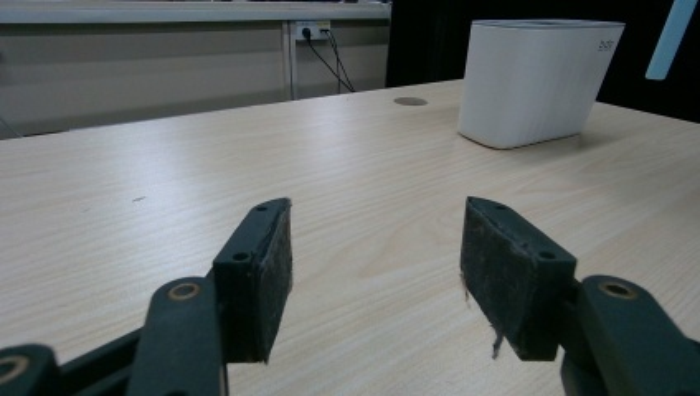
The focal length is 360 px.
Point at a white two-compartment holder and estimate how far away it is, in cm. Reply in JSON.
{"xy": [539, 60], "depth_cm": 31.1}
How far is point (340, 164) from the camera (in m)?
0.318
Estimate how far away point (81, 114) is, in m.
1.254
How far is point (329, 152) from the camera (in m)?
0.340
